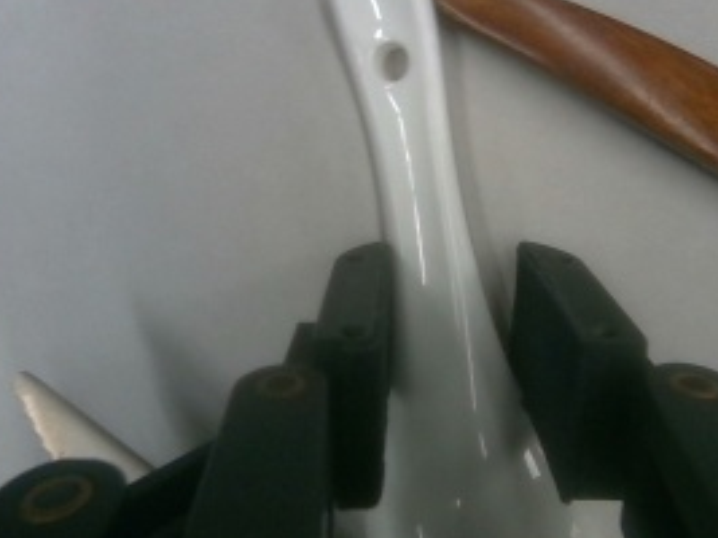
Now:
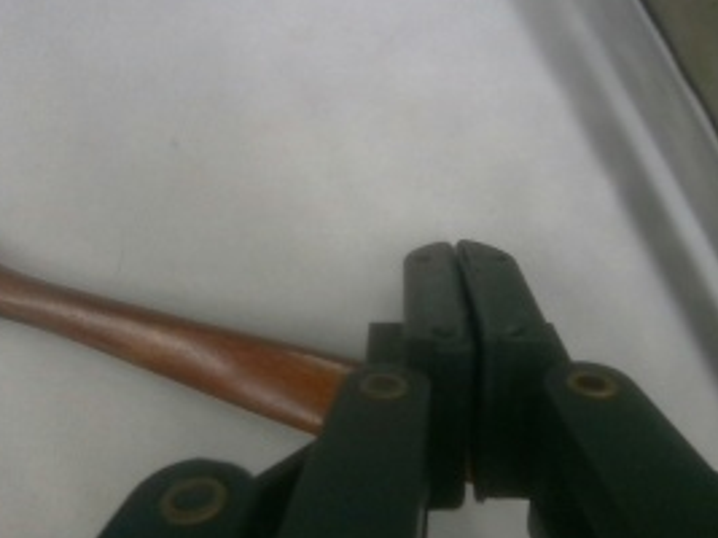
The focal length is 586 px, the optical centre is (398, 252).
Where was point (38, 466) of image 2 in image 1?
[316, 94]
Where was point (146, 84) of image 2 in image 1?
out of view
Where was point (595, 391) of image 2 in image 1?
on the gripper
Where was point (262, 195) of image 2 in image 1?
out of view
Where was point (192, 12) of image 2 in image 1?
out of view
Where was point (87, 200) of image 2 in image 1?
out of view
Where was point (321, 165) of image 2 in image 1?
out of view
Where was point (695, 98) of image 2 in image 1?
out of view
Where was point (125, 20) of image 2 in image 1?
out of view
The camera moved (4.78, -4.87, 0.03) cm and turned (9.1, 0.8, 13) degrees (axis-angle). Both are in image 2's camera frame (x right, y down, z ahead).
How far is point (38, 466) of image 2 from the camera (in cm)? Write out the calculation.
Same point in image 1: (316, 94)
Lens distortion: small
Without the rotation = (316, 94) rotated by (-9.1, -0.8, -13) degrees = (288, 212)
Disparity in y = 212 - 466 = -254 px
Pixels from centre = 212 - 252 = -40 px
Depth = (focal length * move down - pixels from centre * move ahead) / disparity = (586 * (-4.87) - (-40) * 0.03) / (-254) = (-2853.82 - (-1.2)) / (-254) = -2852.62 / (-254) = 11.2 cm
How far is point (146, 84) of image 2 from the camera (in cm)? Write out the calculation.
Same point in image 1: out of view, so can't triangulate
Depth ≈ 11.8 cm
